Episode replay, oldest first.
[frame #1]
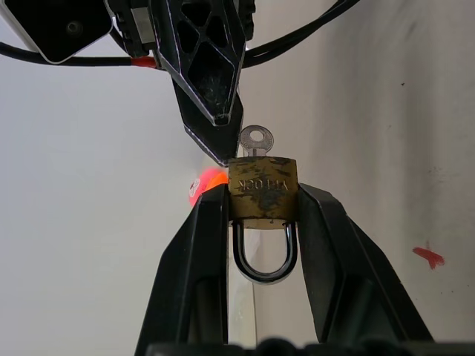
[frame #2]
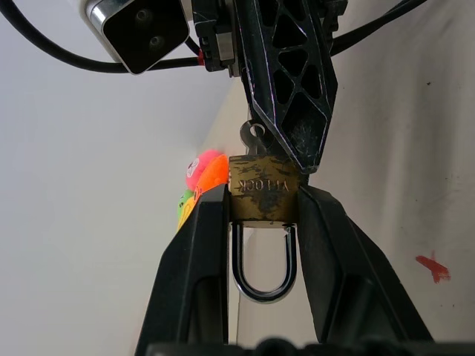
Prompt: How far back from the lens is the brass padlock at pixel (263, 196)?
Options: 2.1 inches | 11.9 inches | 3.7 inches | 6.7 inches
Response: 3.7 inches

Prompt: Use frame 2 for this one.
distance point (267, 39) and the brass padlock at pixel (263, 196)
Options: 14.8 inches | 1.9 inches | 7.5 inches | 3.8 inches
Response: 1.9 inches

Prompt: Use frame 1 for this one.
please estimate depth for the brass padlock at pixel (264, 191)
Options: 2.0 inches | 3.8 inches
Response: 3.8 inches

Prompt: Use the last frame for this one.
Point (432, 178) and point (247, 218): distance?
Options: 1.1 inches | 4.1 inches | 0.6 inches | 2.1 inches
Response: 4.1 inches

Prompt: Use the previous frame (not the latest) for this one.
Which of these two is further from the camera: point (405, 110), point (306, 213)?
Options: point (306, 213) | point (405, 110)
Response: point (405, 110)

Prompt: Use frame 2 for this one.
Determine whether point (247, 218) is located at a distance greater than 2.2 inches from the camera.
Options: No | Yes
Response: Yes

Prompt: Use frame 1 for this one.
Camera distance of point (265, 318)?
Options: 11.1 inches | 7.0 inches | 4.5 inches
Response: 11.1 inches

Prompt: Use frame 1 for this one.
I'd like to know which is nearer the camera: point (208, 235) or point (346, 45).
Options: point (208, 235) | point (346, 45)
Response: point (208, 235)

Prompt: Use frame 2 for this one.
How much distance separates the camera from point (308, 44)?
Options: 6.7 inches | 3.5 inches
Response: 3.5 inches

